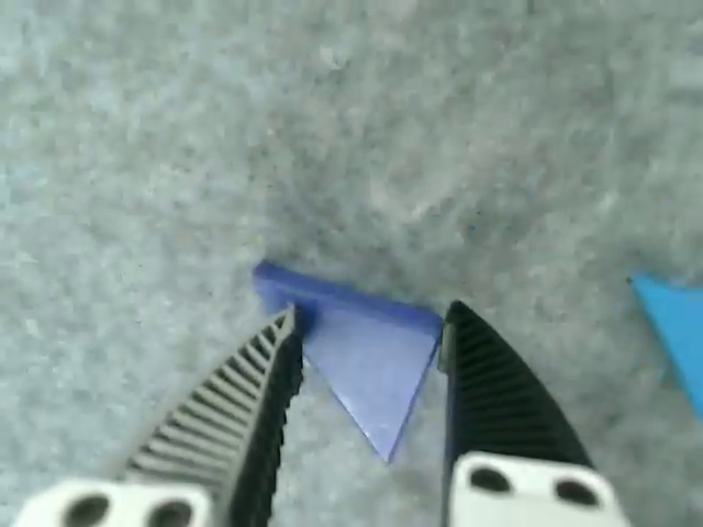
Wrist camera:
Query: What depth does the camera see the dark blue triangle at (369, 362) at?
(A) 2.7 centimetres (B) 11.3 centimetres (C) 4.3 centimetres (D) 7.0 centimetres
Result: B
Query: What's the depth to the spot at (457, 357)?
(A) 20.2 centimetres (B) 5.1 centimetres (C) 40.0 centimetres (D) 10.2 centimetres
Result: D
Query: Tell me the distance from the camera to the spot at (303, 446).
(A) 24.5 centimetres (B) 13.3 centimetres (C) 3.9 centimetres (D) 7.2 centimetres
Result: B
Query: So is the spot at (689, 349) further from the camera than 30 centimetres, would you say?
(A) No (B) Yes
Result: A
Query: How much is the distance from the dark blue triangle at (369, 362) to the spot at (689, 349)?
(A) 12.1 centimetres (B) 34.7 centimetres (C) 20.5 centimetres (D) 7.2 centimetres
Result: D
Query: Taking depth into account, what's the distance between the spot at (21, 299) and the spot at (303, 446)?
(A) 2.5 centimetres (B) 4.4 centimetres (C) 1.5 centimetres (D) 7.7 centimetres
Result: D
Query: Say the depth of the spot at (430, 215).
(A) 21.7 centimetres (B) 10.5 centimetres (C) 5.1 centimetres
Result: B
